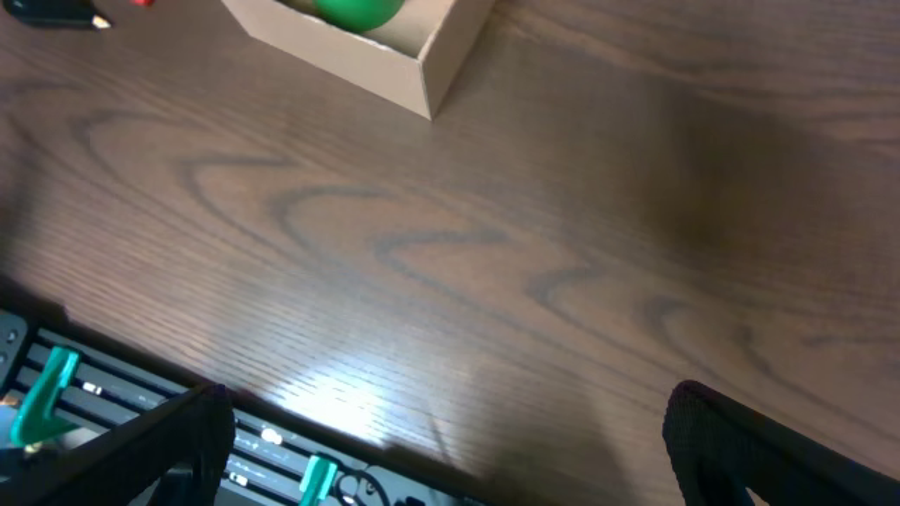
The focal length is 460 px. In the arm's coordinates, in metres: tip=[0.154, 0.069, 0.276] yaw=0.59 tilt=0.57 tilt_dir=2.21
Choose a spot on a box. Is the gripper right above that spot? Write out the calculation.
Box: pixel (398, 61)
Going straight down, the gripper lands at: (459, 342)
Error right in the picture: about -0.041 m
Error up in the picture: about 0.196 m
Picture right, in the arm's axes = (cos(yaw), sin(yaw)) = (cos(0.59), sin(0.59)) = (0.831, 0.556)
Picture up, in the arm's axes = (-sin(yaw), cos(yaw)) = (-0.556, 0.831)
Move = error right * picture right + error up * picture up = -0.041 * (0.831, 0.556) + 0.196 * (-0.556, 0.831) = (-0.143, 0.140) m
Goal = tip + move = (0.154, 0.069) + (-0.143, 0.140) = (0.011, 0.209) m
Length of the move = sqrt((-0.143)^2 + 0.140^2) = 0.200 m
Lined up (within 0.02 m)? 0.200 >= 0.02, so no
